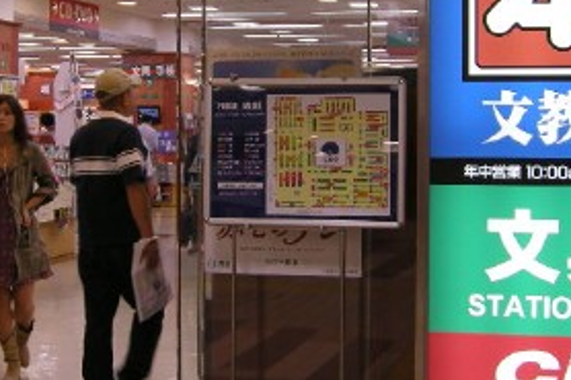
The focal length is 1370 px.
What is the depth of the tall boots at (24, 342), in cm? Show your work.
Edges: (29, 323), (26, 369)
True size: about 27.0 cm
Apparent size = sqrt((29 - 26)^2 + (369 - 323)^2) = 46 px
Depth = focal length * true size / apparent size = 1370 * 27.0 / 46 = 804.1 cm
